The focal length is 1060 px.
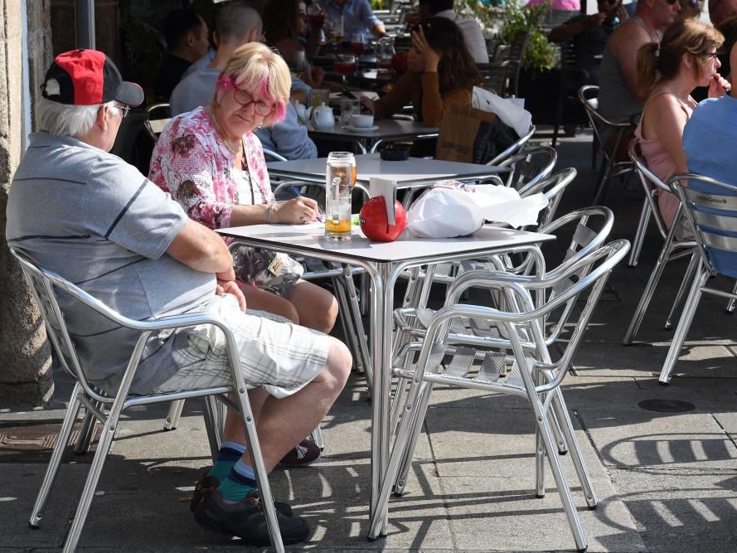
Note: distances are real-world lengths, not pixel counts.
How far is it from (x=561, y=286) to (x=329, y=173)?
0.77m

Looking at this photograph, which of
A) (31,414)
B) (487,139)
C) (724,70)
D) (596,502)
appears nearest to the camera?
(596,502)

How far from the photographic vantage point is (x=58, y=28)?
6541mm

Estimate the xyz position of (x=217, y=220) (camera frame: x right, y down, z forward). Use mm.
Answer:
(-496, -185, 3483)

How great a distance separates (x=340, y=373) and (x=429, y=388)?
0.26m

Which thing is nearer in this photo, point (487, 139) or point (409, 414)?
point (409, 414)

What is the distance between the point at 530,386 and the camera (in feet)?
9.47

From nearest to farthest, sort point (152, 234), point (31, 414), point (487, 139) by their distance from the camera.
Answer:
point (152, 234), point (31, 414), point (487, 139)

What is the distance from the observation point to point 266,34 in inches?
315

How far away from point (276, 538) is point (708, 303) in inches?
142

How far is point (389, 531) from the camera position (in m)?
3.08

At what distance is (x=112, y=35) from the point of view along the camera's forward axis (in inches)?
292

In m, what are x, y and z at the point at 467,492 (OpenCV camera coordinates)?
(0.31, 0.68, 3.36)

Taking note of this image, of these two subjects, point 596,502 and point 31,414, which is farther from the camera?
point 31,414

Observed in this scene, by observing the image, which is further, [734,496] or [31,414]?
[31,414]

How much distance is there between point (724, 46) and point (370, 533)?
4.92 metres

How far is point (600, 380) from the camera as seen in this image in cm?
449

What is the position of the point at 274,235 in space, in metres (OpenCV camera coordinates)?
(-0.29, -0.13, 3.23)

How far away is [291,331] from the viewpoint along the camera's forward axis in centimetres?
298

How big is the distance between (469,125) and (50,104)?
290 cm

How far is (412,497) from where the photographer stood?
3324mm

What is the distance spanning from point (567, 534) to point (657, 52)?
3.63 meters

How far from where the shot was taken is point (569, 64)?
1111cm
